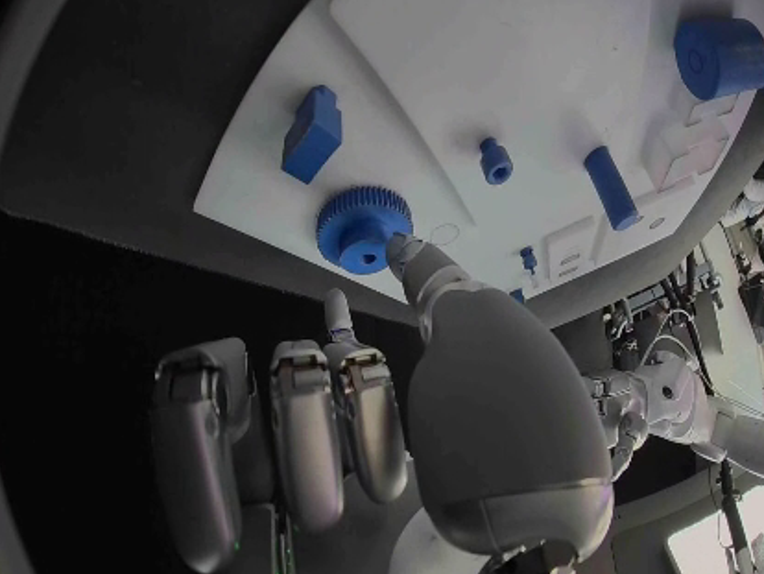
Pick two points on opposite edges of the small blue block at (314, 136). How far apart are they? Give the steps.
True size ≈ 3.0 cm
Opposite edges: (297, 180), (332, 92)
Apparent size = sqrt((332 - 297)^2 + (180 - 92)^2) = 95 px
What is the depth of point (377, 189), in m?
0.125
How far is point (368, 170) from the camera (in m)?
0.115
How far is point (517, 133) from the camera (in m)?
0.094
